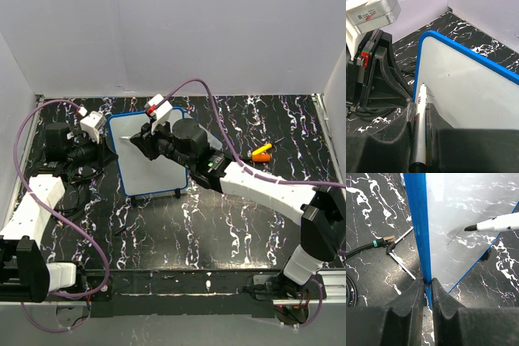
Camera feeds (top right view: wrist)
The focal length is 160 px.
Question: Is the marker @ (422, 94) at less than 400 millimetres from the camera?
Answer: yes

Question: what is distance of the surface at (503, 69) to the camera
Roughly is fine.
Answer: 137 millimetres

Question: which is nearer, the surface at (360, 70) or the surface at (450, 131)
Answer: the surface at (450, 131)

Question: What's the range from the camera to the surface at (446, 158)? Roughly is fine.
Answer: 30 millimetres

Question: Where along the depth axis is the surface at (492, 79), counting from the camera? Roughly is fine.
Answer: 147 millimetres

Question: What's the camera depth reading for the surface at (482, 96)? Roughly is fine.
Answer: 162 millimetres

Question: Checking: how far is the surface at (386, 108) from my camera right now? Roughly is fine.
Answer: 241 millimetres

